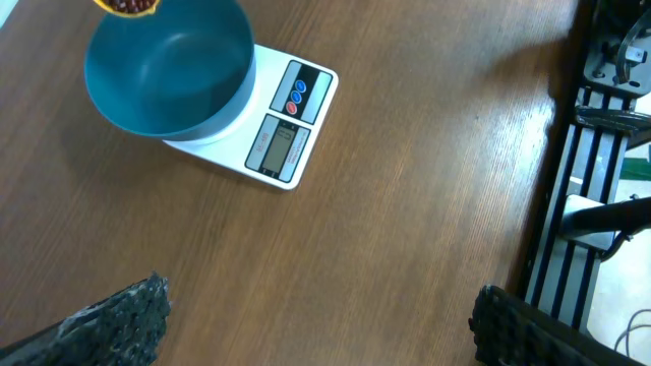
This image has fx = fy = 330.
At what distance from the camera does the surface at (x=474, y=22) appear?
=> 0.413 meters
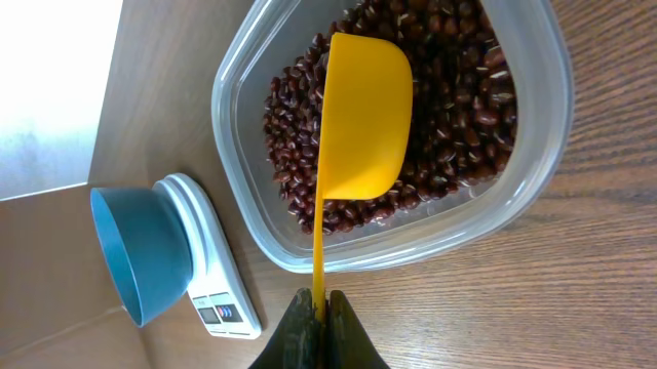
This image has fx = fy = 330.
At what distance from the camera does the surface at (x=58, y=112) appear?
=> 0.655 meters
